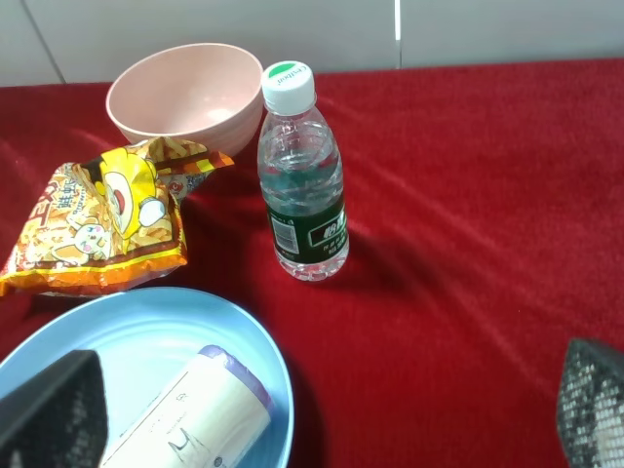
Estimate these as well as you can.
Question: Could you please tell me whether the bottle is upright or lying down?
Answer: It is upright.

Question: From this vantage point, how far off is the roll at pixel column 190, row 424? In cm, please. Roughly is fine. Answer in a sentence.
Answer: I'd say 32cm.

Question: Which sits closer to the camera, the spot at column 461, row 336 or the spot at column 446, row 208, in this frame? Answer in a sentence.
Answer: I'd say the spot at column 461, row 336.

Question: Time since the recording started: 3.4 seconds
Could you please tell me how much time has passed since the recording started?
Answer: The recording started 3.4 seconds ago.

Question: Between the roll at pixel column 190, row 424 and the plate at pixel column 147, row 327, what's the distance? In cm, please. Roughly is fine. Tell me briefly.
Answer: Just about 13cm.

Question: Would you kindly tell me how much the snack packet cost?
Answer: Sorry, the photo can't show its price.

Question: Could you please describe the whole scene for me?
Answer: Several household items rest on a deep red cloth in front of a pale panelled surface. There is a pink bowl, a colourful snack packet, a clear bottle with a green label, and a light blue plate holding a white cylindrical object. Dark, blurry gripper fingers show at the lower left and right edges.

